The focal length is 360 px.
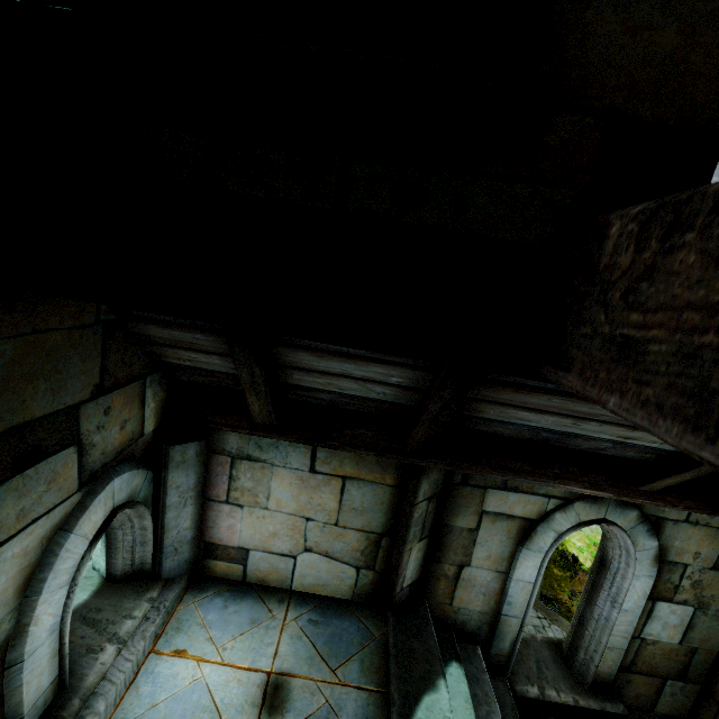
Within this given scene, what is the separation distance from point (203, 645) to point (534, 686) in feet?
10.7

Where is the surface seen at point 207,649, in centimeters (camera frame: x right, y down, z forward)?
(-113, 216, 268)

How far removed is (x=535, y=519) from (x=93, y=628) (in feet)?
11.9

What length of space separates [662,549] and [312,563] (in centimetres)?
326

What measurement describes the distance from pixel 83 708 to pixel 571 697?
13.8ft

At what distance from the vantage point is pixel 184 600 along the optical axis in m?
3.02

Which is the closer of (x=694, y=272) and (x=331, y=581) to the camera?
(x=694, y=272)

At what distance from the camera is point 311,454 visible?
9.87 feet

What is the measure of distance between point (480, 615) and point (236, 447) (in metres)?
2.94

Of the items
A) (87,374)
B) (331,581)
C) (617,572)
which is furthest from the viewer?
(617,572)

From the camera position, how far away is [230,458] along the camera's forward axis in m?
3.04

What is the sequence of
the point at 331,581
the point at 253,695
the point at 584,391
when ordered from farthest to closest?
the point at 331,581 > the point at 253,695 > the point at 584,391

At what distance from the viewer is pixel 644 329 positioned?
80 centimetres

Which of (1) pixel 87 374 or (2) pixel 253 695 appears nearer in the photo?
(1) pixel 87 374

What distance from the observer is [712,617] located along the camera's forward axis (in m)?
3.50

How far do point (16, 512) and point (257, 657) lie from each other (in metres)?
1.99

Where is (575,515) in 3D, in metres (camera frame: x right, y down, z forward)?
(1.98, 1.43, 3.29)

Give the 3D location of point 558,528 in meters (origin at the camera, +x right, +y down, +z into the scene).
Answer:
(1.85, 1.57, 3.33)

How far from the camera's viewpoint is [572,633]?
155 inches

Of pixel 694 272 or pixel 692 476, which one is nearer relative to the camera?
pixel 694 272

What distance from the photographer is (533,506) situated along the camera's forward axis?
3318 mm

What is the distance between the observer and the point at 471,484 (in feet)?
10.8

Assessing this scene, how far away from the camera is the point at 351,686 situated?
8.52 ft
